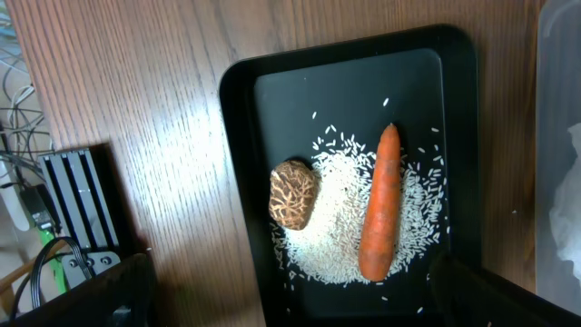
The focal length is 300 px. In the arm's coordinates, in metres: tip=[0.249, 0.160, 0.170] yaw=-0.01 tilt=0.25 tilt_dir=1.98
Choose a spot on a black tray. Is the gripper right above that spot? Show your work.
Black tray: pixel (412, 66)
Where the gripper would land: (312, 158)
Offset right in the picture ≈ 0.079 m
Offset up in the picture ≈ 0.079 m
Picture right, in the arm's axes = (cos(yaw), sin(yaw)) = (cos(-0.01), sin(-0.01)) = (1.000, -0.010)
Picture up, in the arm's axes = (-sin(yaw), cos(yaw)) = (0.010, 1.000)
Move = offset right * picture right + offset up * picture up = 0.079 * (1.000, -0.010) + 0.079 * (0.010, 1.000) = (0.080, 0.078) m
Target = tip + move = (0.249, 0.160) + (0.080, 0.078) = (0.329, 0.238) m
Length of the move = sqrt(0.080^2 + 0.078^2) = 0.112 m
Lined up (within 0.02 m)? 0.112 >= 0.02, so no
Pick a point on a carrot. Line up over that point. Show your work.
Carrot: pixel (378, 232)
Where the gripper would land: (312, 158)
Offset right in the picture ≈ 0.058 m
Offset up in the picture ≈ -0.057 m
Picture right, in the arm's axes = (cos(yaw), sin(yaw)) = (cos(-0.01), sin(-0.01)) = (1.000, -0.010)
Picture up, in the arm's axes = (-sin(yaw), cos(yaw)) = (0.010, 1.000)
Move = offset right * picture right + offset up * picture up = 0.058 * (1.000, -0.010) + (-0.057) * (0.010, 1.000) = (0.057, -0.058) m
Target = tip + move = (0.249, 0.160) + (0.057, -0.058) = (0.306, 0.102) m
Length of the move = sqrt(0.057^2 + (-0.058)^2) = 0.081 m
Already lined up (within 0.02 m)? 0.081 >= 0.02, so no
